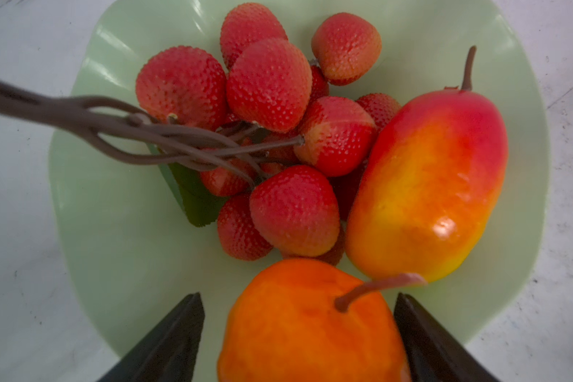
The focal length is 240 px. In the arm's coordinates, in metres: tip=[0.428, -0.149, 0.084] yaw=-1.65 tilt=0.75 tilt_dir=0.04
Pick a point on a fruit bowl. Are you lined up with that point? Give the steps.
Fruit bowl: at (139, 258)
Going straight down, the gripper lands at: (299, 311)
Offset right in the image ≈ -0.082 m
Offset up in the image ≈ 0.018 m
Image right, in the arm's axes = (cos(yaw), sin(yaw)) = (cos(-1.65), sin(-1.65)) = (-0.079, -0.997)
Image up, in the arm's axes = (-sin(yaw), cos(yaw)) = (0.997, -0.079)
Move = offset right * image right + offset up * image up = -0.082 * (-0.079, -0.997) + 0.018 * (0.997, -0.079) = (0.024, 0.080) m
Goal = tip + move = (0.428, -0.149) + (0.024, 0.080) = (0.452, -0.069) m
Length of the move = sqrt(0.024^2 + 0.080^2) = 0.084 m
Lined up (within 0.02 m)? 0.084 >= 0.02, so no
